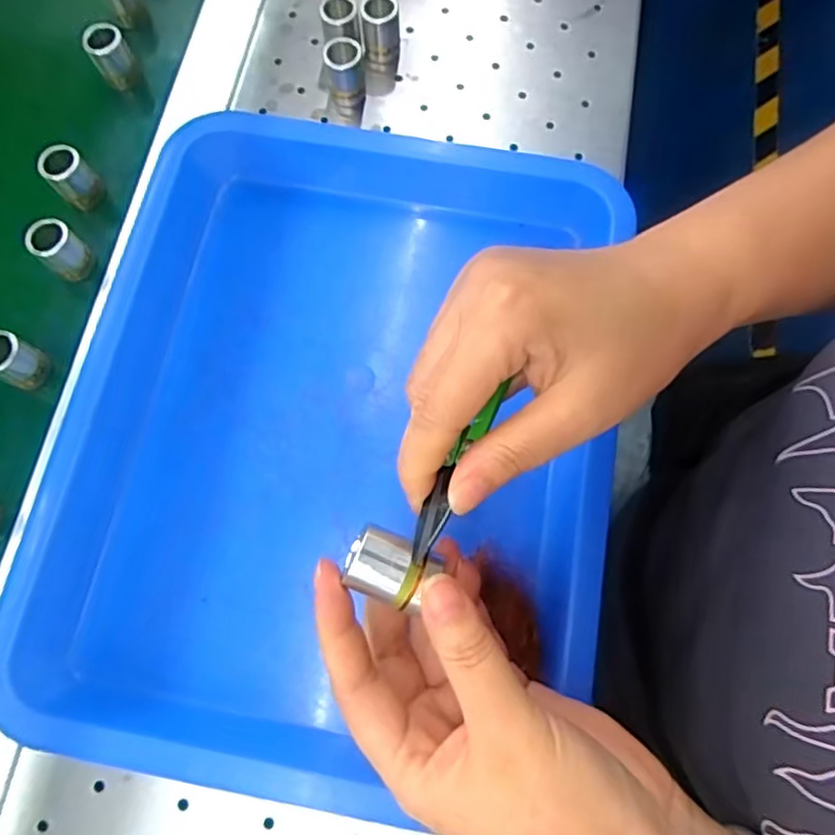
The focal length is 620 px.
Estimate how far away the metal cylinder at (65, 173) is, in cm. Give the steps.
Edge pixels: (44, 149), (98, 203)
Real span ≈ 4.5 cm
Span in pixels = √((98 − 44)² + (203 − 149)²) = 76 px
Depth = focal length × real span / span in pixels = 620 × 4.5 / 76 = 36.7 cm
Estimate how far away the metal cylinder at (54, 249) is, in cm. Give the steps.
Edge pixels: (31, 224), (90, 273)
Real span ≈ 4.4 cm
Span in pixels = √((90 − 31)² + (273 − 224)²) = 77 px
Depth = focal length × real span / span in pixels = 620 × 4.4 / 77 = 35.4 cm
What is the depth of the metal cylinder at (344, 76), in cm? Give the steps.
Edge pixels: (344, 37), (344, 122)
Real span ≈ 5.2 cm
Span in pixels = 122 − 37 = 85 px
Depth = focal length × real span / span in pixels = 620 × 5.2 / 85 = 37.9 cm
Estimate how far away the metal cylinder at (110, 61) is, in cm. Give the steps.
Edge pixels: (93, 24), (129, 90)
Real span ≈ 4.8 cm
Span in pixels = √((129 − 93)² + (90 − 24)²) = 75 px
Depth = focal length × real span / span in pixels = 620 × 4.8 / 75 = 39.7 cm
